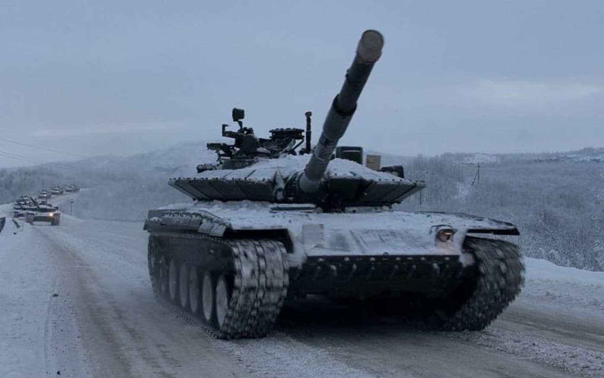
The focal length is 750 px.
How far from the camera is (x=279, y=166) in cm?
903

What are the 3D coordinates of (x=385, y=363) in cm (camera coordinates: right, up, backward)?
(72, -153, -650)

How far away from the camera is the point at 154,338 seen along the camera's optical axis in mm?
7895

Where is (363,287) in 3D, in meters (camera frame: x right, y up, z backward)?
(0.64, -1.03, -7.80)

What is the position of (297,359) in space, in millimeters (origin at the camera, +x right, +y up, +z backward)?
(-40, -1514, -6602)

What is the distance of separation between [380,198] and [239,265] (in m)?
2.56

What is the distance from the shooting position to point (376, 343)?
755 cm

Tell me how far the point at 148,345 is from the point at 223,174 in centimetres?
255

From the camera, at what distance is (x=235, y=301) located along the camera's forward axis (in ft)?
23.2

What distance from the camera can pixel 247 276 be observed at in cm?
695

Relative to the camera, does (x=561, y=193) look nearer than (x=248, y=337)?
No

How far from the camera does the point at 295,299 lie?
28.3 feet

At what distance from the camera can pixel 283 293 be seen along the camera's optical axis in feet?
23.5

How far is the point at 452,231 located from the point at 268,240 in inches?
77.9

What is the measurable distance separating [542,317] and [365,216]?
2805 mm

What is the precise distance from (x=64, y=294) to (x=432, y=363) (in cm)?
694

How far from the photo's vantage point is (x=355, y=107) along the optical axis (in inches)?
264

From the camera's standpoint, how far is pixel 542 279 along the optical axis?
1302cm

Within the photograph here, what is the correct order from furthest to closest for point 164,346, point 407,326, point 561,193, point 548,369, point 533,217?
point 561,193
point 533,217
point 407,326
point 164,346
point 548,369

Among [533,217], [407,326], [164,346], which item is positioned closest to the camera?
[164,346]

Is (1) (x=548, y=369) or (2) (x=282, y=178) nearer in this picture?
(1) (x=548, y=369)

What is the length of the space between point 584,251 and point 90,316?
15.5m

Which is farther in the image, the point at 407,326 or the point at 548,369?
the point at 407,326
